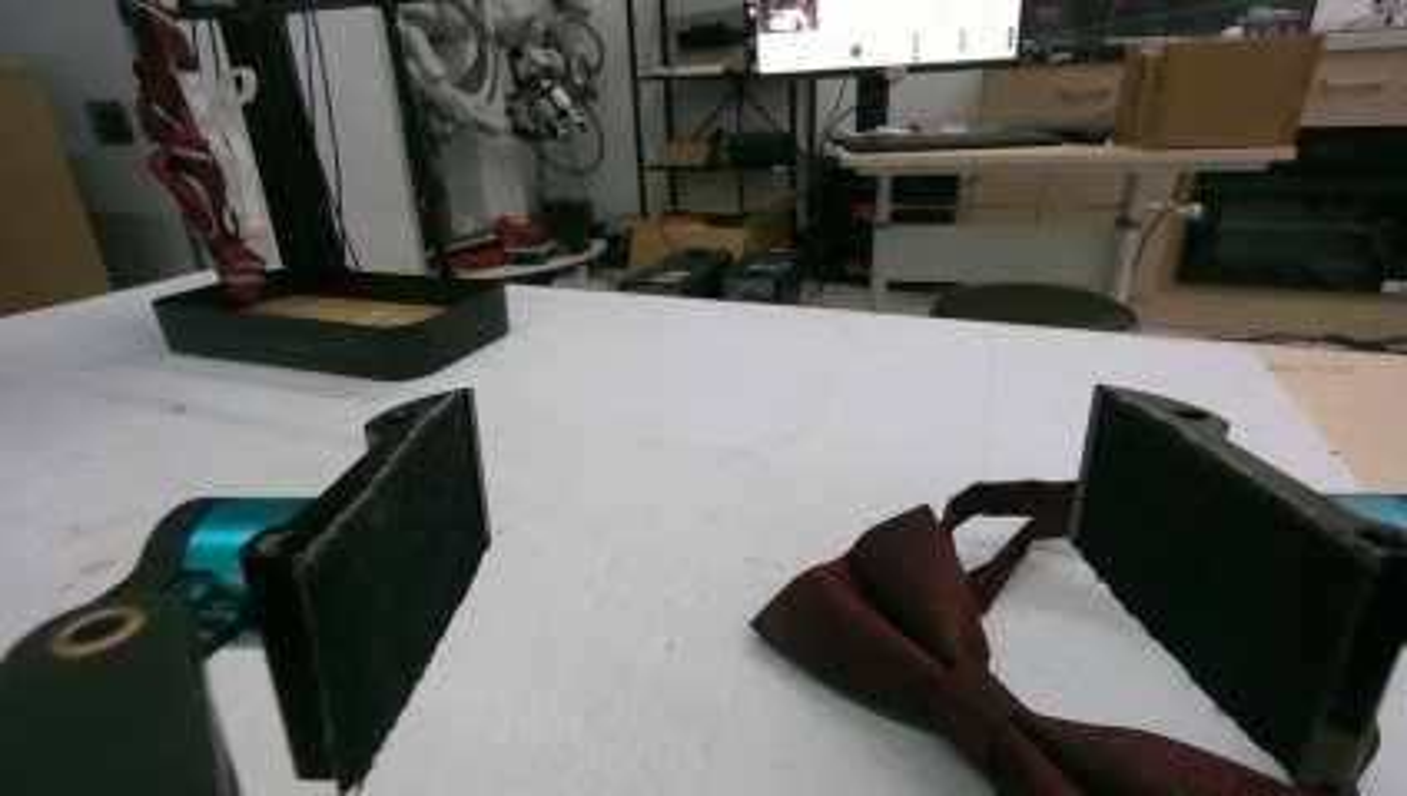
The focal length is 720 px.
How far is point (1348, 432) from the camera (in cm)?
31.7
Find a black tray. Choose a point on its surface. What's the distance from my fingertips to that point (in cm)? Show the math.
Where the fingertips would meet: pixel (760, 438), depth ≈ 11.2 cm
Black tray: pixel (207, 326), depth ≈ 41.1 cm
Forward = object depth - fingertip depth = 41.1 - 11.2 = 29.9 cm
Right of the fingertips ≈ -29.4 cm
Down from the fingertips ≈ -4.7 cm
Total distance = √(forward² + right² + down²) = √(29.9² + (-29.4)² + (-4.7)²) = 42.2 cm
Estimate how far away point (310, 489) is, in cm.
27.2
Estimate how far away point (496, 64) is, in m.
2.772
